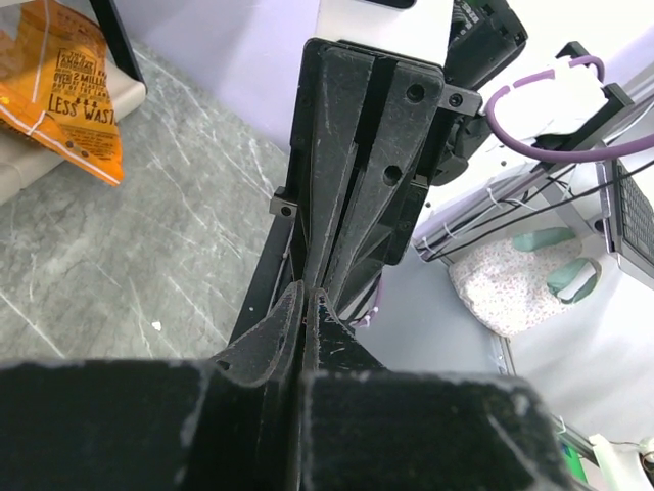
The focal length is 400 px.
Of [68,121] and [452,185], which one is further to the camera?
[452,185]

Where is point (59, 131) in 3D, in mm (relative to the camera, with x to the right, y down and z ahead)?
(-226, -99, 336)

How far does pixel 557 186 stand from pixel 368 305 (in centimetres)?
42.2

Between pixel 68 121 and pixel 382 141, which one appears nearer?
pixel 382 141

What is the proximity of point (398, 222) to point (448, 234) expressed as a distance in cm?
64.5

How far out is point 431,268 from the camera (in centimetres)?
84.2

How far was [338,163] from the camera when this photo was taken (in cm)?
16.3

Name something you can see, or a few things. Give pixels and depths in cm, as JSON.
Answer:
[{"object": "orange snack bag", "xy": [77, 92], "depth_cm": 37.7}]

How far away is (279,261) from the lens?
54.8 centimetres

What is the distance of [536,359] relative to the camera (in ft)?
3.566

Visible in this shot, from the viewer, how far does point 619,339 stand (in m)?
1.027

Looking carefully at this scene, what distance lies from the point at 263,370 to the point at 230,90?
0.706 m

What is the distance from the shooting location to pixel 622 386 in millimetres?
1161

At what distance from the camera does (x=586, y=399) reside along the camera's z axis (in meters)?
1.230

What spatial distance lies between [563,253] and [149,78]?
795 mm

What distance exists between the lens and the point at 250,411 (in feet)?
0.153

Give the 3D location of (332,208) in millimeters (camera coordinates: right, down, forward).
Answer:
(3, -16, 163)

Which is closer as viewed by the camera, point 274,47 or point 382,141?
point 382,141
